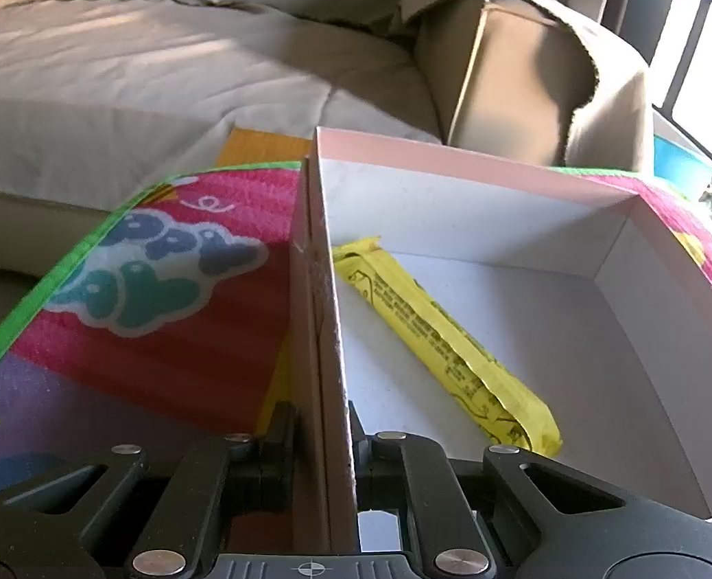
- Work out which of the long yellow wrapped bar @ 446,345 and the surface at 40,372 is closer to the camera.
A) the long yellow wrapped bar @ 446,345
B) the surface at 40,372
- B)
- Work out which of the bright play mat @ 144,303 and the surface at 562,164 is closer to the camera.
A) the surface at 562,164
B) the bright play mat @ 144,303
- B)
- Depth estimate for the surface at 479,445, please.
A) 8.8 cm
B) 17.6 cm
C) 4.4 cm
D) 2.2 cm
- B)
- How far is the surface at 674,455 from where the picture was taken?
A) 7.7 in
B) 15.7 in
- A)
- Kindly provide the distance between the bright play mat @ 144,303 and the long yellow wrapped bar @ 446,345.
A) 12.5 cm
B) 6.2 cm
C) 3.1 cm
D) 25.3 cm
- A)
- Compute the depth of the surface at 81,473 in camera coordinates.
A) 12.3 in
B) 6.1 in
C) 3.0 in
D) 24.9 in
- C)
